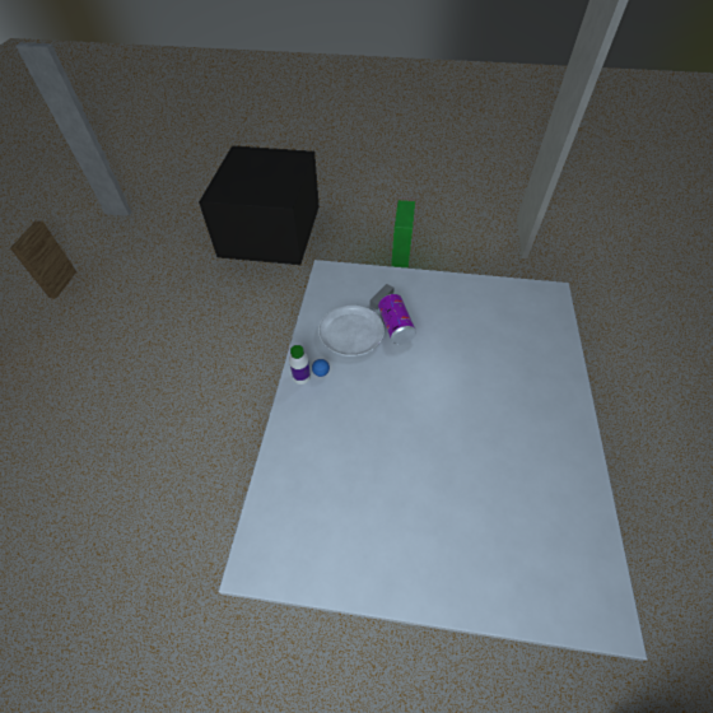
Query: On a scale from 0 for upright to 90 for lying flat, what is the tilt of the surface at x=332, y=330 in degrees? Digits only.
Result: 88
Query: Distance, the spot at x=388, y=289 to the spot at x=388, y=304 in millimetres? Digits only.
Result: 105
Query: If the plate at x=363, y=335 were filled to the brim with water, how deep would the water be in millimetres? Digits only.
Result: 16
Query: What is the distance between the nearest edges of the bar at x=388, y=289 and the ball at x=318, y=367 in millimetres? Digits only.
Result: 228
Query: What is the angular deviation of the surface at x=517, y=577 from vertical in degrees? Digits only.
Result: 90
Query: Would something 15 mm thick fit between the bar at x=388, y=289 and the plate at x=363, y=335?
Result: Yes.
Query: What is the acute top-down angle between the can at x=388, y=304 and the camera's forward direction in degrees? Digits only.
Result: 14
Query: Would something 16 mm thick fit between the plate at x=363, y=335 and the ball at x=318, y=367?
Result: Yes.
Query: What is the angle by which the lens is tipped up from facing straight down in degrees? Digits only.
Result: 37
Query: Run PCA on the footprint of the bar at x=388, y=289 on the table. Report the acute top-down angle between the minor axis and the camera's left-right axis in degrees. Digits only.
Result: 37
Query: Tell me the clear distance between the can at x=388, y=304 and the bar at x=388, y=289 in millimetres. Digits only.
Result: 11
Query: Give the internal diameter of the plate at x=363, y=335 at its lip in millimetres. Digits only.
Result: 164
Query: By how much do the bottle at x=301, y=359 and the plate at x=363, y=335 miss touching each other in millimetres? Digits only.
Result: 73
